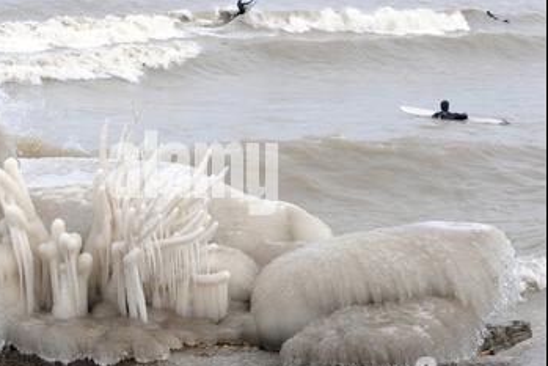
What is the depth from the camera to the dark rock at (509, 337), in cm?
534.0
